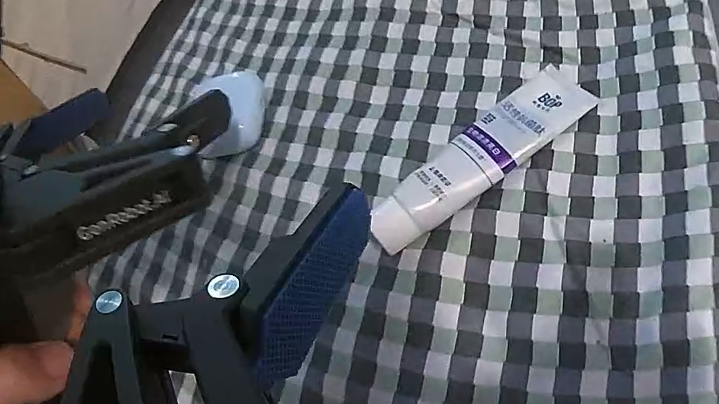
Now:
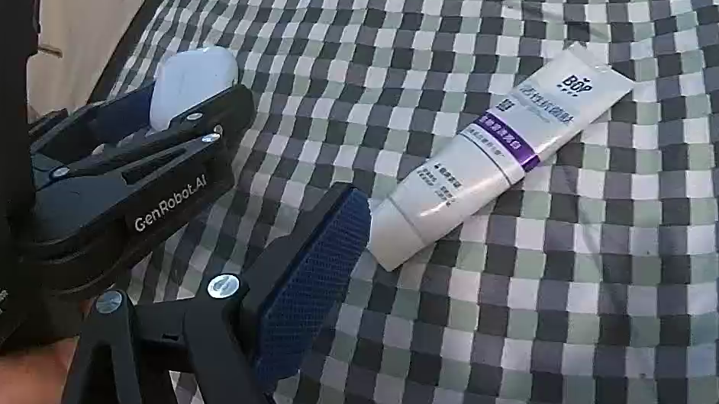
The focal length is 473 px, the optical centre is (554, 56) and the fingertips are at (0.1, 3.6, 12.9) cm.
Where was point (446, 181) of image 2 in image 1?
[439, 181]
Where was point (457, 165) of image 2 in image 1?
[448, 168]
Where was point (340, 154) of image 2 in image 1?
[350, 159]
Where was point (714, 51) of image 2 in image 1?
[667, 71]
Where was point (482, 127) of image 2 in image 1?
[469, 137]
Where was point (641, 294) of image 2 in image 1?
[598, 274]
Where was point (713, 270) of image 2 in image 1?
[659, 255]
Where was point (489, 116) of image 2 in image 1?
[475, 127]
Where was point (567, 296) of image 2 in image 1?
[537, 276]
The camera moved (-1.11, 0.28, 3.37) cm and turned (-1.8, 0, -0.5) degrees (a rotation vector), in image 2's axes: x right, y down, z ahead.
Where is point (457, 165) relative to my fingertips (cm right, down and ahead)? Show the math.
Same point in image 1: (448, 168)
Lens distortion: too large to triangulate
Depth ~ 15.3 cm
Right of the camera ~ -3.2 cm
Down from the camera ~ 3.7 cm
Offset = (right, down, depth) - fingertips = (-3.2, 3.7, 15.3) - (0.1, 3.6, 12.9) = (-3.3, 0.1, 2.4) cm
If I closed now, would that point be between the fingertips? no
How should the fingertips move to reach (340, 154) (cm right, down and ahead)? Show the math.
Same point in image 1: (350, 159)
Lens distortion: too large to triangulate
Depth ~ 16.9 cm
Right of the camera ~ -8.4 cm
Down from the camera ~ 3.8 cm
Offset = (right, down, depth) - fingertips = (-8.4, 3.8, 16.9) - (0.1, 3.6, 12.9) = (-8.5, 0.2, 4.0) cm
If I closed now, would that point be between the fingertips? no
